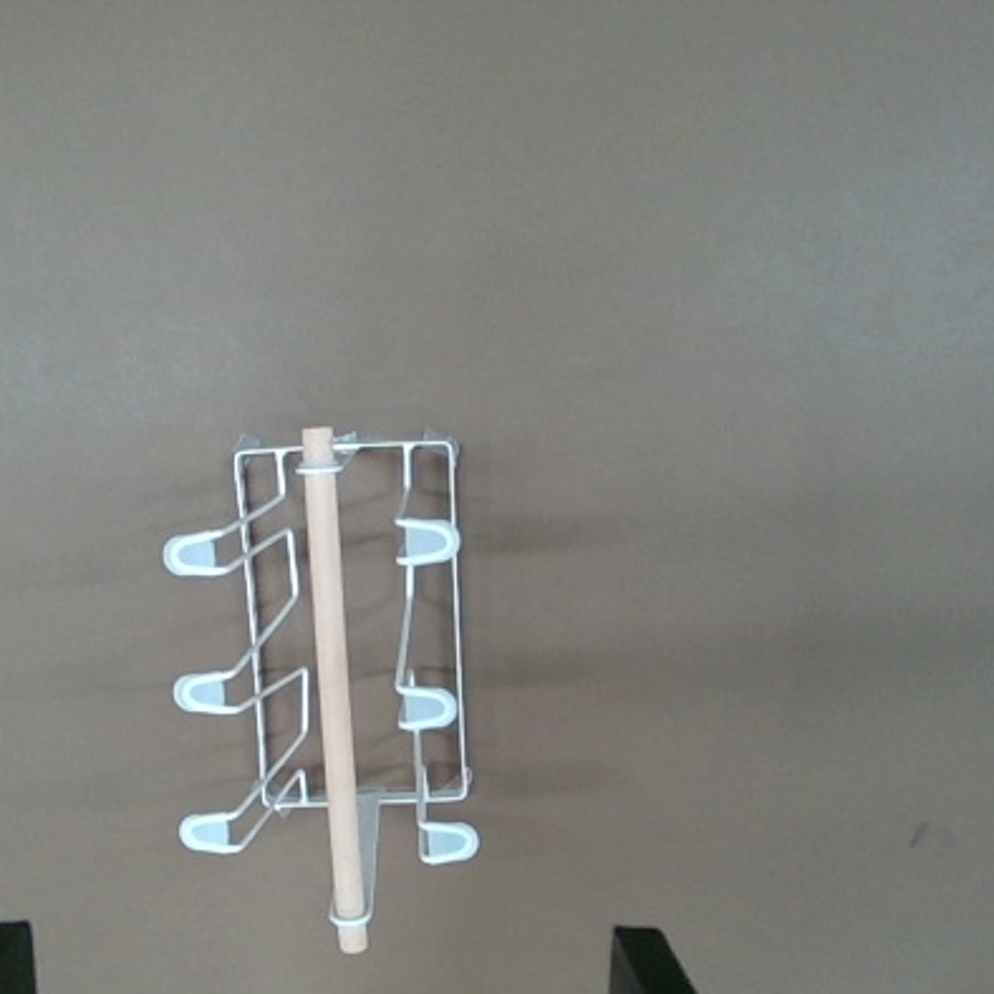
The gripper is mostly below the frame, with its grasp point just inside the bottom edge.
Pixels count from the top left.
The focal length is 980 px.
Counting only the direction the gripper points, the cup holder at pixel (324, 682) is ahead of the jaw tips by 280 mm.
